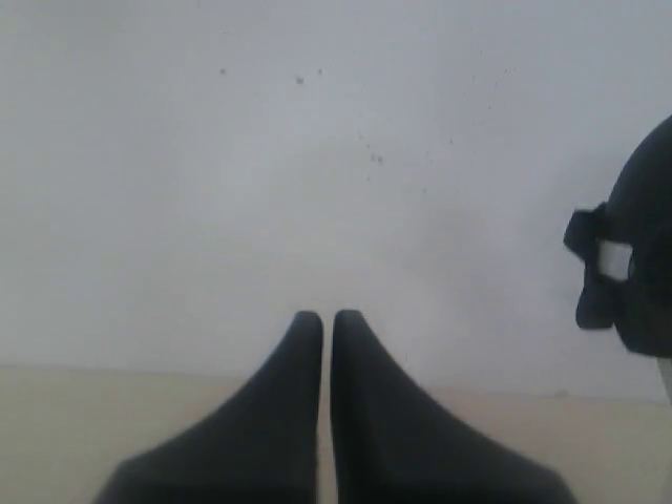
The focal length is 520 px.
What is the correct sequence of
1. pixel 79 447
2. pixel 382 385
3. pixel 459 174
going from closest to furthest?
1. pixel 382 385
2. pixel 79 447
3. pixel 459 174

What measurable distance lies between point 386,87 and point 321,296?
0.906ft

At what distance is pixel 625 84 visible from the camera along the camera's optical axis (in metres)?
0.623

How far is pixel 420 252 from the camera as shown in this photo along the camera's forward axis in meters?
0.670

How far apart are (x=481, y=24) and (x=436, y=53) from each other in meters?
0.059

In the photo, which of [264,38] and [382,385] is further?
[264,38]

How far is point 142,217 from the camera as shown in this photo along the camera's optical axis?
0.646 meters

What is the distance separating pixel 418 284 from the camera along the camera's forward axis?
0.680 metres

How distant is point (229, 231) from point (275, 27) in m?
0.250

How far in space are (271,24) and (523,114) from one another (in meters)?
0.319

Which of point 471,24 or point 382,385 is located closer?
point 382,385

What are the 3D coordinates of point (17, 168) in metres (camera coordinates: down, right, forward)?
(-0.072, -0.380, 0.627)

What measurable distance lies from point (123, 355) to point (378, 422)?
695 mm

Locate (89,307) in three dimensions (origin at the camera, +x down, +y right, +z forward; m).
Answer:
(0.101, -0.314, 0.671)

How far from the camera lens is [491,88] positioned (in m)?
0.622

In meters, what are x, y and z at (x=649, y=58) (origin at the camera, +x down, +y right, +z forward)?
(-0.201, 0.372, 0.615)

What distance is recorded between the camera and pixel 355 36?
60.5 cm

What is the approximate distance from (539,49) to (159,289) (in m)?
0.550

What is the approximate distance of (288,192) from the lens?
2.117ft

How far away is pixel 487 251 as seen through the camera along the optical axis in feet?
2.211

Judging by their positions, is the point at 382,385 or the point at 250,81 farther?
the point at 250,81

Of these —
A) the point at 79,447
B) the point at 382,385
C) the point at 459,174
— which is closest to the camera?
the point at 382,385

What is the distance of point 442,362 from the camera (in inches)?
27.95
